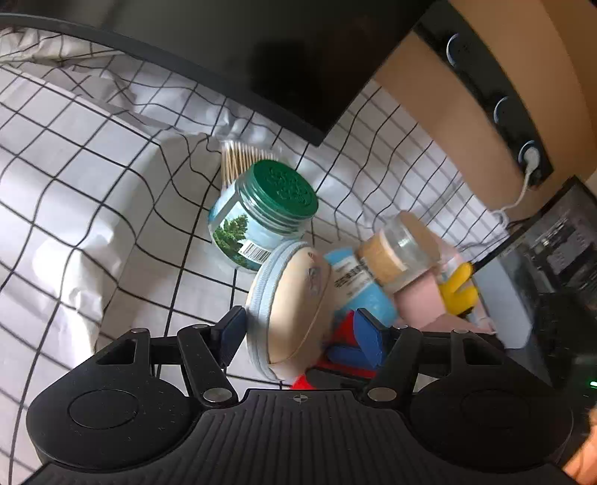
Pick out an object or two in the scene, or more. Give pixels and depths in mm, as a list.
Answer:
- yellow toy [459, 287]: 363 mm
- pouch [294, 298]: 147 mm

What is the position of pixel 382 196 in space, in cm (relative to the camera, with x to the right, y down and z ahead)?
(14.0, -8.8, 45.9)

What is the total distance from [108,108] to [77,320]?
189 mm

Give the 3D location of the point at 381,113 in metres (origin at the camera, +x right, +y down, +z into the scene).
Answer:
(0.135, -0.223, 0.414)

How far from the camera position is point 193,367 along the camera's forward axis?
71 mm

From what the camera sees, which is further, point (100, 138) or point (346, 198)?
point (346, 198)

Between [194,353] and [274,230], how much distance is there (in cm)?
14.2

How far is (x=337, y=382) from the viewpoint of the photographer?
16.4cm

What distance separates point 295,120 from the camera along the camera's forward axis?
0.283m

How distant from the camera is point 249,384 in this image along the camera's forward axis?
0.181m

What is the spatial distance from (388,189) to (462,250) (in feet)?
0.913

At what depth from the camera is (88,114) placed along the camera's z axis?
0.169m

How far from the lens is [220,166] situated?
0.296 meters

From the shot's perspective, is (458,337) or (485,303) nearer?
(458,337)

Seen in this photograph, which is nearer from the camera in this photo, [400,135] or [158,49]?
[158,49]

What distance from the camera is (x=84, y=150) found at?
159mm

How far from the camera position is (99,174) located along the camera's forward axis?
6.35 inches

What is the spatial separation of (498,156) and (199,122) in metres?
0.563
